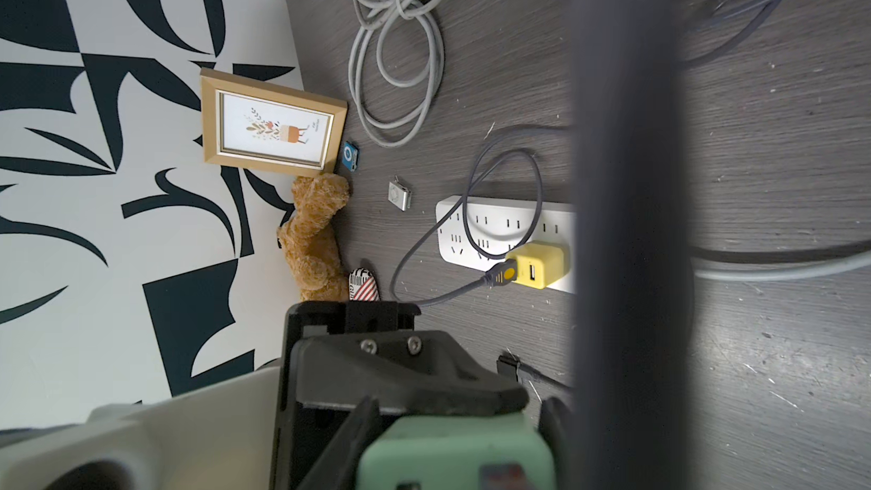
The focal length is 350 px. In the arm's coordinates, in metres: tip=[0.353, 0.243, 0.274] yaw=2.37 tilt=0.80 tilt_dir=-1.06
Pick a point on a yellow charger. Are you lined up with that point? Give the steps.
Yellow charger: at (541, 264)
Going straight down, the gripper lands at: (704, 220)
Error right in the image ~ -0.092 m
Error up in the image ~ -0.039 m
Image right, in the arm's axes = (cos(yaw), sin(yaw)) = (cos(2.37), sin(2.37)) = (-0.717, 0.697)
Image up, in the arm's axes = (-sin(yaw), cos(yaw)) = (-0.697, -0.717)
Move = error right * image right + error up * image up = -0.092 * (-0.717, 0.697) + (-0.039) * (-0.697, -0.717) = (0.093, -0.036) m
Goal = tip + move = (0.353, 0.243) + (0.093, -0.036) = (0.446, 0.207) m
Length of the move = sqrt(0.093**2 + (-0.036)**2) = 0.100 m
Lined up (within 0.02 m)? 0.100 >= 0.02, so no
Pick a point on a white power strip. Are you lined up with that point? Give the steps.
White power strip: at (498, 222)
Going straight down, the gripper lands at: (704, 220)
Error right in the image ~ -0.174 m
Error up in the image ~ -0.032 m
Image right, in the arm's axes = (cos(yaw), sin(yaw)) = (cos(2.37), sin(2.37)) = (-0.717, 0.697)
Image up, in the arm's axes = (-sin(yaw), cos(yaw)) = (-0.697, -0.717)
Move = error right * image right + error up * image up = -0.174 * (-0.717, 0.697) + (-0.032) * (-0.697, -0.717) = (0.147, -0.098) m
Goal = tip + move = (0.353, 0.243) + (0.147, -0.098) = (0.500, 0.145) m
Length of the move = sqrt(0.147**2 + (-0.098)**2) = 0.177 m
Lined up (within 0.02 m)? 0.177 >= 0.02, so no
